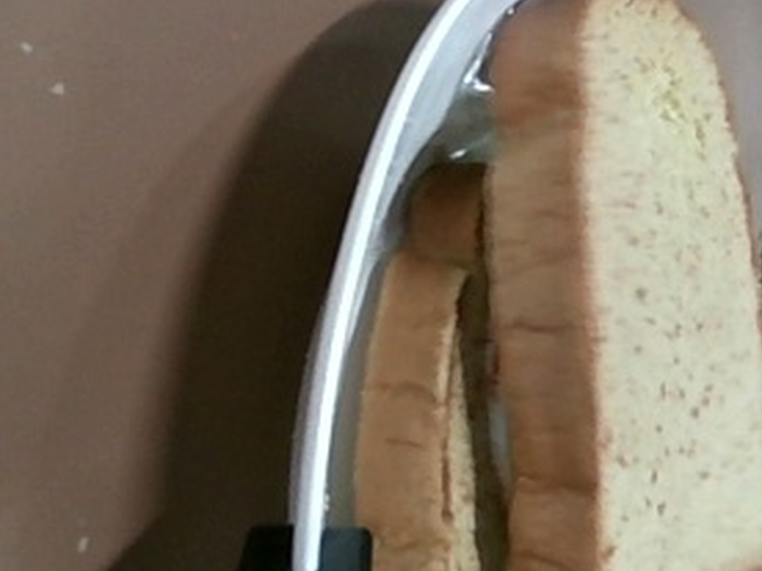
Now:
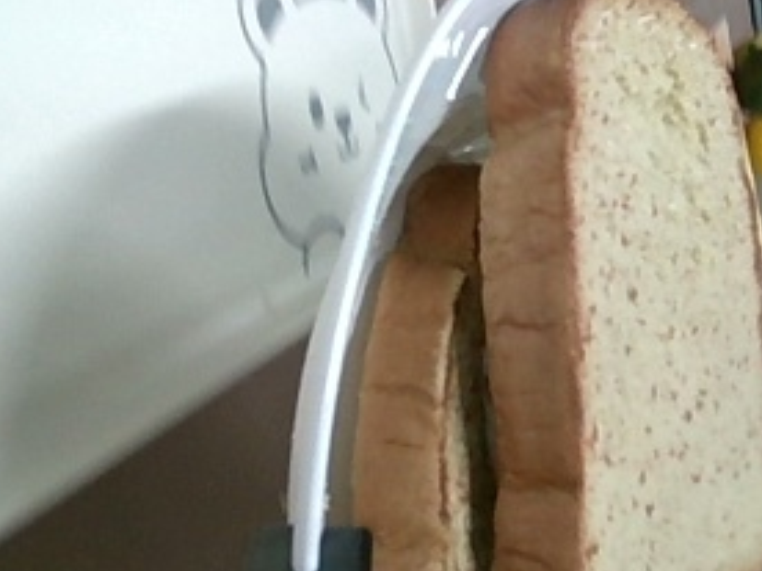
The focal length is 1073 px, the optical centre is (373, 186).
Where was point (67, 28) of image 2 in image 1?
out of view
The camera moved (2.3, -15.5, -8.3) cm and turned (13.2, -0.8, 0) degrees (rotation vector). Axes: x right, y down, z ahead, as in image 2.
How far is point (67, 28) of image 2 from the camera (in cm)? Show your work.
Same point in image 1: out of view, so can't triangulate
Depth by eye ~ 25.9 cm
